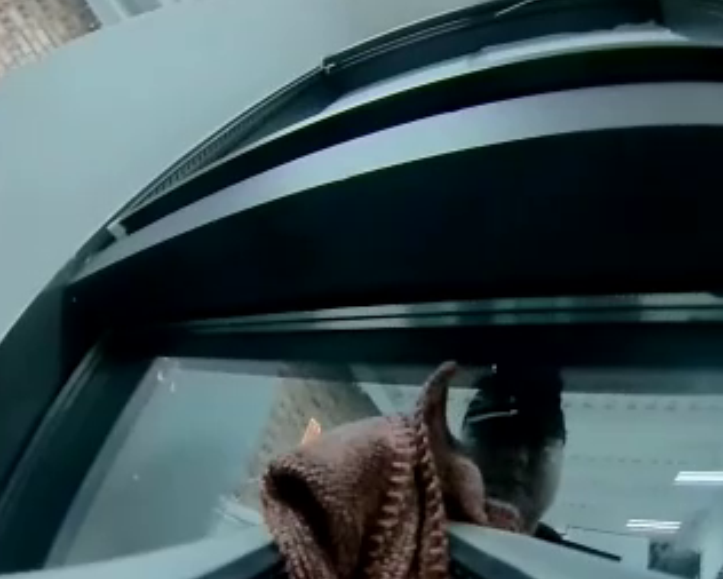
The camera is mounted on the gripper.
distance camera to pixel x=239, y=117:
63.5 cm
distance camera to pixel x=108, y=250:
35.0 cm
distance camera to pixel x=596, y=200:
11.3 cm
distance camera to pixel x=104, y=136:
44.2 cm
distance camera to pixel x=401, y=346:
21.0 cm
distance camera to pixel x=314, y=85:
79.0 cm
